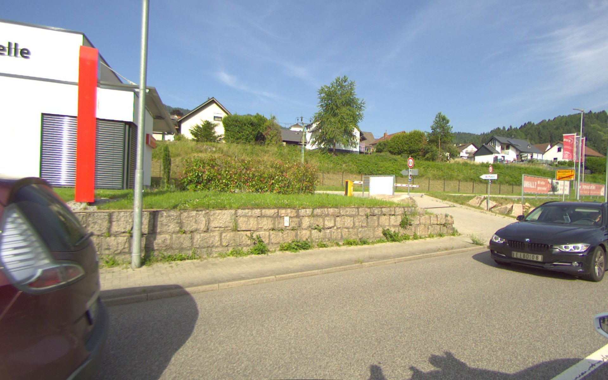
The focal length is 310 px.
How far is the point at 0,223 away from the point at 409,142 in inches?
3015

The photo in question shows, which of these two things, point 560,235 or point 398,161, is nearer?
point 560,235

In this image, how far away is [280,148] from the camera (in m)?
51.7

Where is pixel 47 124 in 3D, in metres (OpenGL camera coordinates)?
(-8.00, 2.03, -9.65)

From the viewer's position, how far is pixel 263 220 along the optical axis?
722 centimetres

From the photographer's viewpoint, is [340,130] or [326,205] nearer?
[326,205]

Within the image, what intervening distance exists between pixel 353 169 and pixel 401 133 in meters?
32.0

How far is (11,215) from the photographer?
156 cm

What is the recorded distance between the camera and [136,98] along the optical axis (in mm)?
5428

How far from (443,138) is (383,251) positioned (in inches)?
2603

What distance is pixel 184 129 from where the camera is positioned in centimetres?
5495

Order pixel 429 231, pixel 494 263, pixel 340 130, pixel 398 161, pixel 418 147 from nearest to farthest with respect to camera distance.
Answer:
pixel 494 263, pixel 429 231, pixel 340 130, pixel 398 161, pixel 418 147

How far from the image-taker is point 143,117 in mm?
12743

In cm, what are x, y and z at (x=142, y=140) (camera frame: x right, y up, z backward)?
(-662, 203, -1262)

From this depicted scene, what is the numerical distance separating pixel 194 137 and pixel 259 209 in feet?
147

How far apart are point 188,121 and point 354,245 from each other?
177ft

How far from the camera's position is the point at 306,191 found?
1200cm

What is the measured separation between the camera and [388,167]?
54726 mm

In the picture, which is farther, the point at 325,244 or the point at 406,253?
the point at 325,244

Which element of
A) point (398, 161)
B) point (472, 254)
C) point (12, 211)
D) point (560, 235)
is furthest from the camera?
point (398, 161)

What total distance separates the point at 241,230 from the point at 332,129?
153ft

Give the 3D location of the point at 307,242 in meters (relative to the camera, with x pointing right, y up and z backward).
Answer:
(0.03, -1.18, -7.67)

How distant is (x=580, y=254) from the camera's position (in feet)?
19.3
